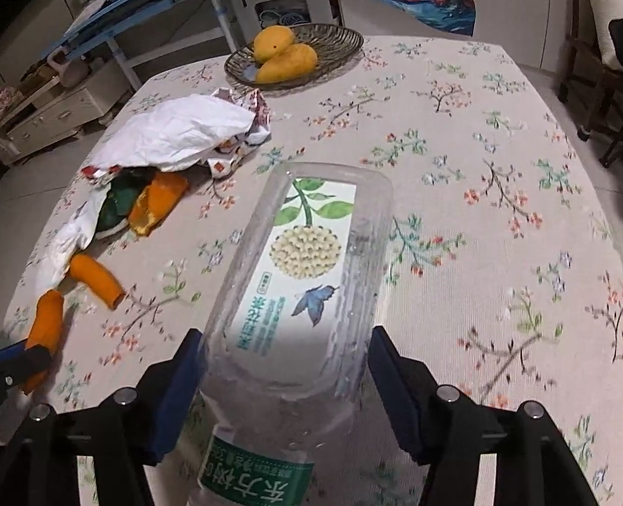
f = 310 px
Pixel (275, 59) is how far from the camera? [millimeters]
256 mm
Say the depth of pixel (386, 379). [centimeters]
9.2 cm
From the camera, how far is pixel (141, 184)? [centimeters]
19.9 cm
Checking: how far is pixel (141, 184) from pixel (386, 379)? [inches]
8.0 in
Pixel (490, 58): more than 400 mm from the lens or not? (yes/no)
No
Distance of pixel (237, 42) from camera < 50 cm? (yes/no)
No
